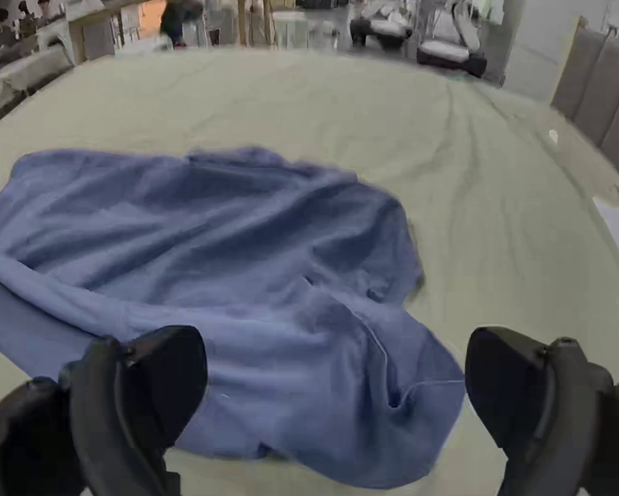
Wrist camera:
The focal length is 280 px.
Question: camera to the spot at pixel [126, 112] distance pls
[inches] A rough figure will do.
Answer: 18 inches.

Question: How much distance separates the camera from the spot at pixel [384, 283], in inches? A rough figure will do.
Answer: 9 inches or so.

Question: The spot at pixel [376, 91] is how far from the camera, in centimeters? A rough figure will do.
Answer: About 54 centimeters.

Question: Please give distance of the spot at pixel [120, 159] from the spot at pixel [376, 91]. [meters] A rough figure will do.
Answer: roughly 0.53 meters

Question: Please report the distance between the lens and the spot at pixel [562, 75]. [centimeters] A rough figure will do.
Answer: That's 53 centimeters.

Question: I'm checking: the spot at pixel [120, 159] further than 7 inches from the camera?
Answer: yes

